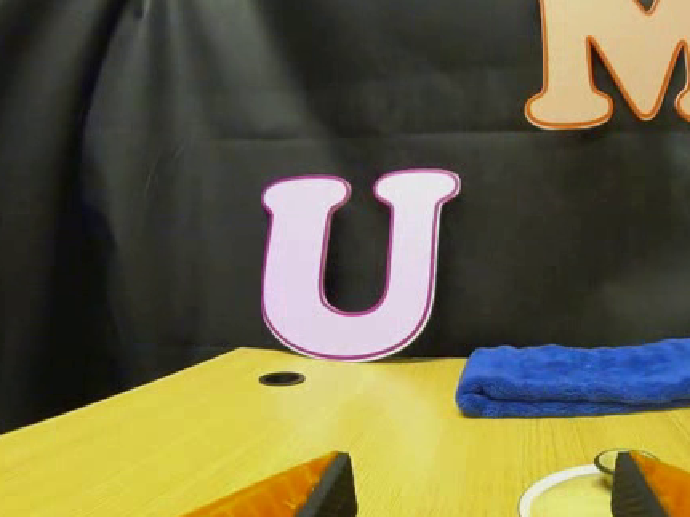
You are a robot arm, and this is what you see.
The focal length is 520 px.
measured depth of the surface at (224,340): 0.77 m
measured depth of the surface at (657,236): 0.58 m
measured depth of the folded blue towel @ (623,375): 0.45 m
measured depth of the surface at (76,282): 0.78 m
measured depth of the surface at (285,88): 0.75 m
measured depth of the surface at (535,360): 0.53 m
